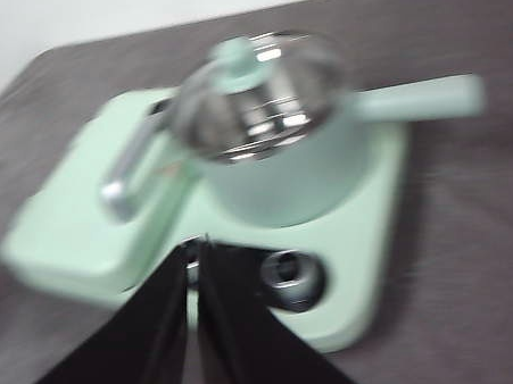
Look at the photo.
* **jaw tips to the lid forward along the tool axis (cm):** 29.9
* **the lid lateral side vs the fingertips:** right
